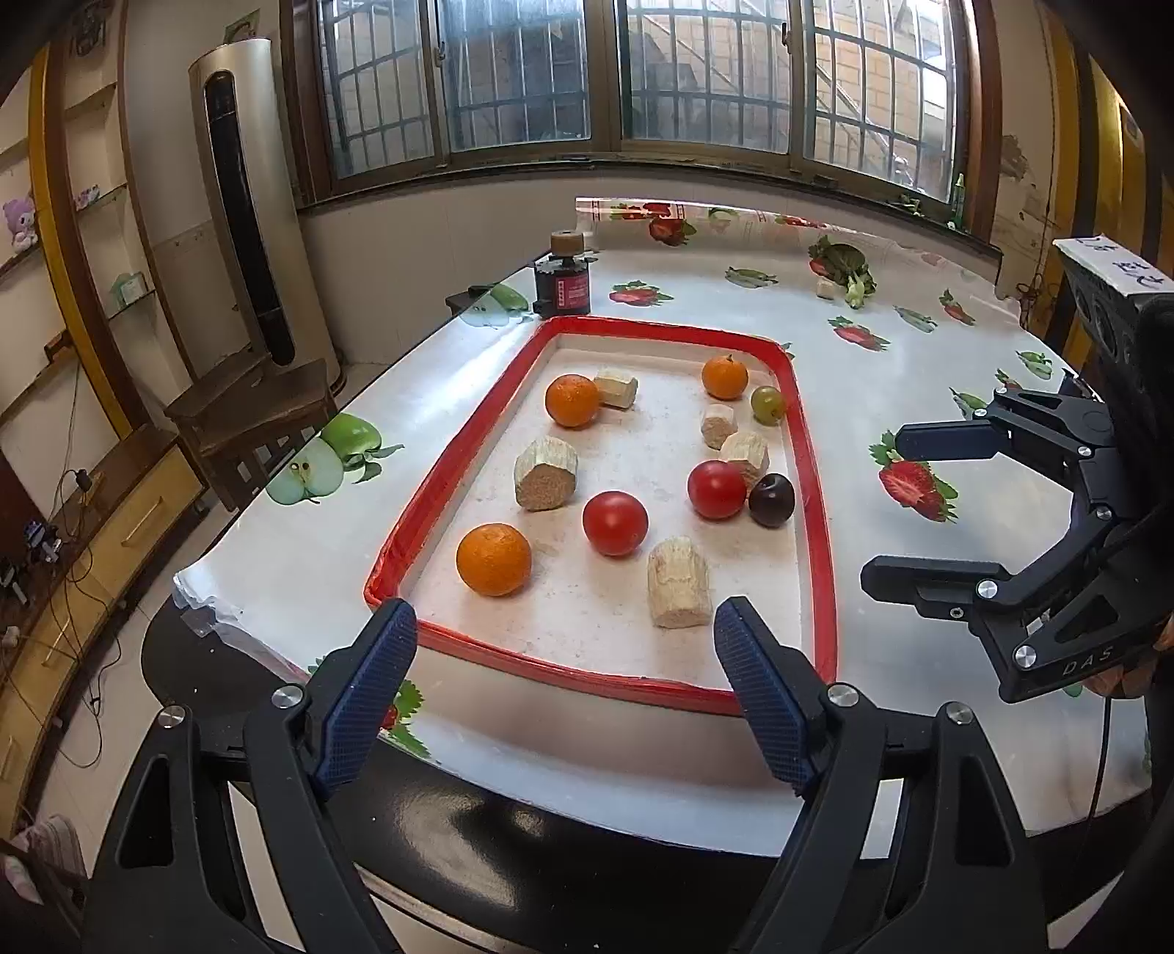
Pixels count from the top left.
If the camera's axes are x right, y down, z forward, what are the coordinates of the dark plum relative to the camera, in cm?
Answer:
(11.1, 1.0, 22.2)
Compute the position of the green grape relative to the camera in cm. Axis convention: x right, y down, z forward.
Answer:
(14.3, -5.4, 29.1)
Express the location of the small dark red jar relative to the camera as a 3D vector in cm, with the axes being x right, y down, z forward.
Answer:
(-0.1, -20.0, 42.7)
